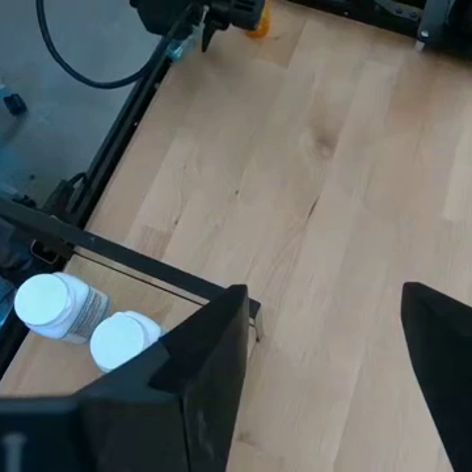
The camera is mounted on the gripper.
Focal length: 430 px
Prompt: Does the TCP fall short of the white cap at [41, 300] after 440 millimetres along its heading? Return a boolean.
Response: false

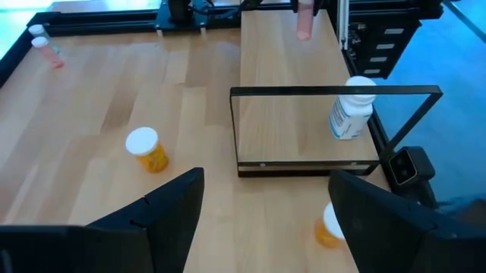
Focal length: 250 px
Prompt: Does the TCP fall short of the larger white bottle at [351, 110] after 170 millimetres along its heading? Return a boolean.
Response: true

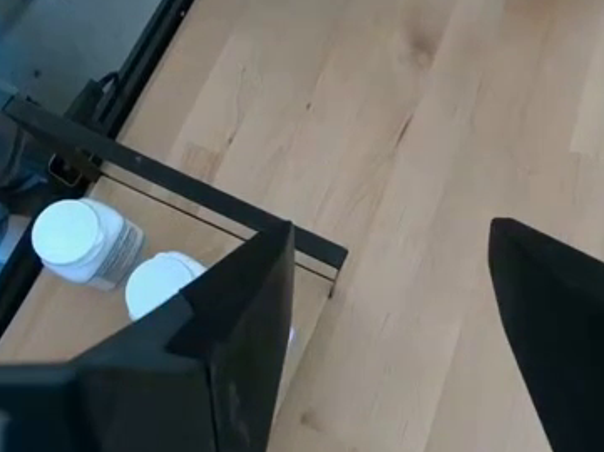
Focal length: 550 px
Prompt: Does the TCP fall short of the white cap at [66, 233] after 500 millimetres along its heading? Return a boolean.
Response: false

